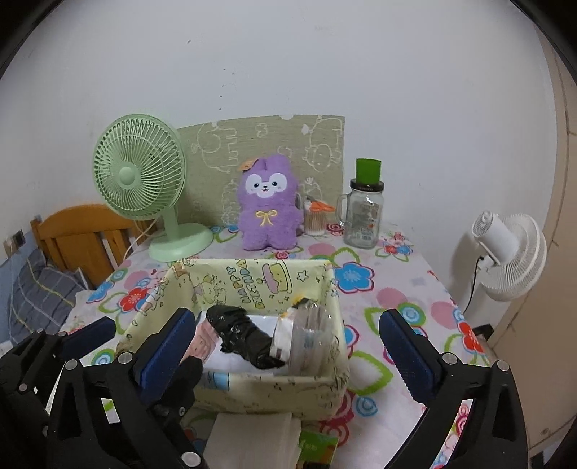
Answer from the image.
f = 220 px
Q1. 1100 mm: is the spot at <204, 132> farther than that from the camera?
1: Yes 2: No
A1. 2: No

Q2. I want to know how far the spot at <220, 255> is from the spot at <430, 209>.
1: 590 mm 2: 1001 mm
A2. 1: 590 mm

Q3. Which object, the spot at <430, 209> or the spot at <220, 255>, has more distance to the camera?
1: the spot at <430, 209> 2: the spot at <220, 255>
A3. 1: the spot at <430, 209>

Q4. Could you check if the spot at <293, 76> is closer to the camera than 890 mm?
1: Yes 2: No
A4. 1: Yes

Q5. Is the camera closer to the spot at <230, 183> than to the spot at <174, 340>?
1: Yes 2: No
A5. 2: No

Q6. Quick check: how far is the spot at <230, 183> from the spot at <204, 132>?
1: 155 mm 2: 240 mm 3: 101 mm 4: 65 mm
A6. 1: 155 mm

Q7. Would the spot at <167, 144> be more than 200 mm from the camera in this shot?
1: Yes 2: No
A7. 1: Yes

